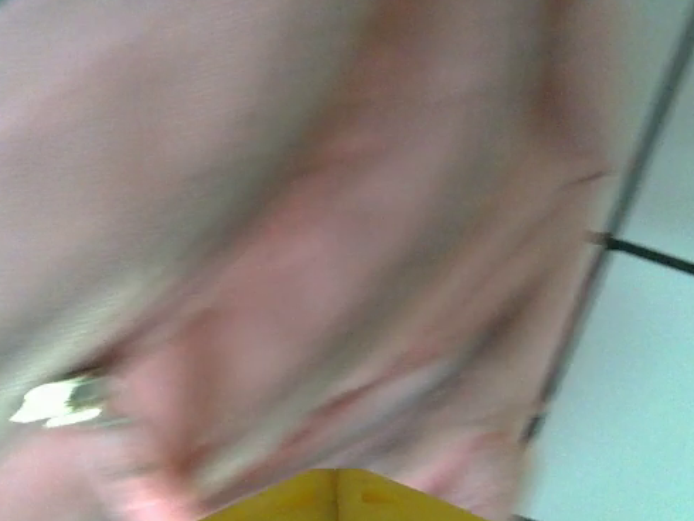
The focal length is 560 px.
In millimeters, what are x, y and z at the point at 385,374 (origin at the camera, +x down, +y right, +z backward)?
(38, 13, -187)

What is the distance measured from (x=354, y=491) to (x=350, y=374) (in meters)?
0.105

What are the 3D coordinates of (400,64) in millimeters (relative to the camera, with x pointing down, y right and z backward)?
(-64, 17, -188)

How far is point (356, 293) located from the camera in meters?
0.184

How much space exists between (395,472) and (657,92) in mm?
150

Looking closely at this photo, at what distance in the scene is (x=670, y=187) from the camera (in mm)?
185

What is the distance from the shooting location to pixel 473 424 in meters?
0.188

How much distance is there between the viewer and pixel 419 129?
18.8 cm

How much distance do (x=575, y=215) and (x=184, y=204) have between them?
0.421ft

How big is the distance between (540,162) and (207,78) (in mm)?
112

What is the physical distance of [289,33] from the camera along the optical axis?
0.183 metres

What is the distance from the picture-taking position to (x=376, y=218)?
18.6 cm

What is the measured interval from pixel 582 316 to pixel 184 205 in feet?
0.447

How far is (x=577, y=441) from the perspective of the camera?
0.189 m

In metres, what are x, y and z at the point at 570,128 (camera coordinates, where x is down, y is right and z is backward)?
(-0.043, 0.073, -0.188)

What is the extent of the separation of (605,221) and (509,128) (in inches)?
1.73

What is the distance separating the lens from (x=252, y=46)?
183 millimetres

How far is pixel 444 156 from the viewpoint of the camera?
0.187 metres
